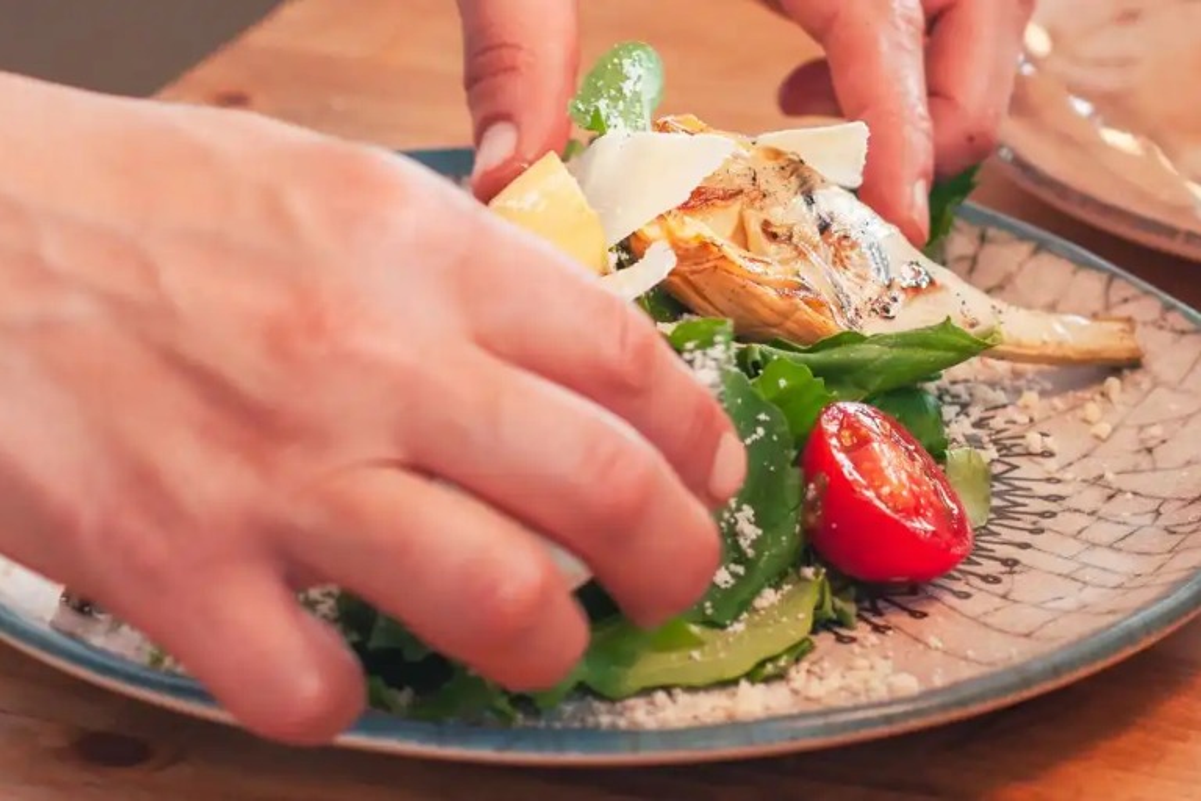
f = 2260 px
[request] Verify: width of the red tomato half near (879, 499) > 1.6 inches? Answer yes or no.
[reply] no
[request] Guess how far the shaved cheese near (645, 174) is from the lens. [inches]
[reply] around 16.6 inches
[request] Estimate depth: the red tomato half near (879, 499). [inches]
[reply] around 15.3 inches
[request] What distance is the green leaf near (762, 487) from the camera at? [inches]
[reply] around 15.3 inches
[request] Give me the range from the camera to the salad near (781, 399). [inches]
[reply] around 15.9 inches
